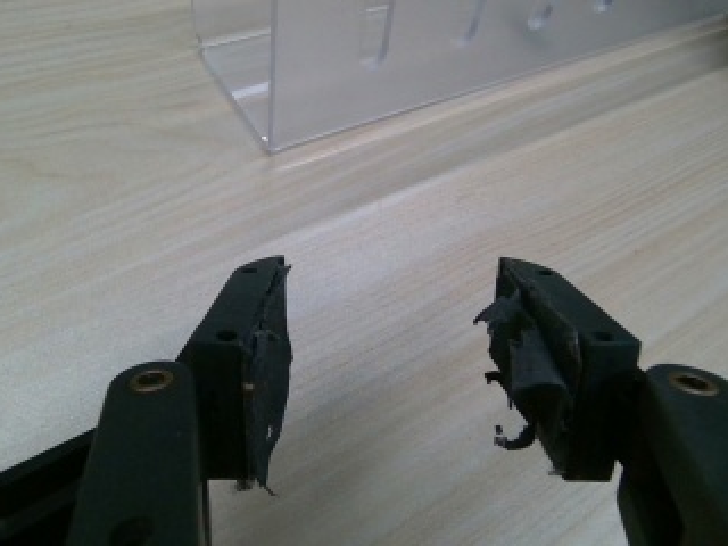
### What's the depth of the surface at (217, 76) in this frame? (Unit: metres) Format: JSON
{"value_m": 0.191}

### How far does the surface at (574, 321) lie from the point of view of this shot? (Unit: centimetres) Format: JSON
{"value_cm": 7.7}

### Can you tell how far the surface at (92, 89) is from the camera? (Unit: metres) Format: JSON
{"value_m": 0.177}

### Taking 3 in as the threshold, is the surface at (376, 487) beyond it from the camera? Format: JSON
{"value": true}

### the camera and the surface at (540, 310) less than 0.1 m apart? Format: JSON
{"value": true}

